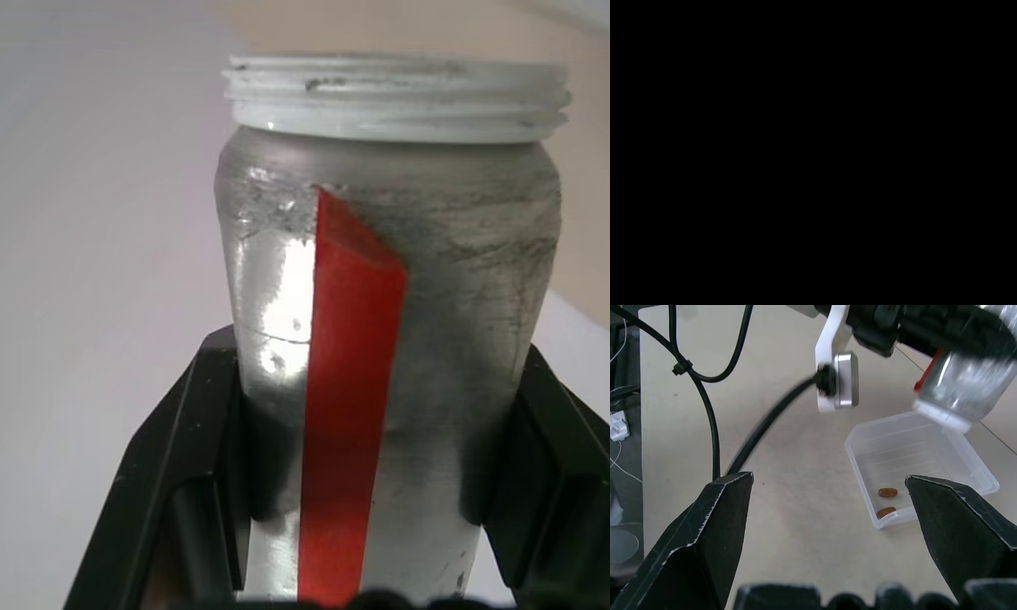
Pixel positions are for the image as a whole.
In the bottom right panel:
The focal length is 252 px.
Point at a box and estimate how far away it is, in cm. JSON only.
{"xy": [922, 467], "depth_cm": 26.4}
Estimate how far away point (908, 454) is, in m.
0.274
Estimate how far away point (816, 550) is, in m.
0.228
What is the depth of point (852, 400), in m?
0.167
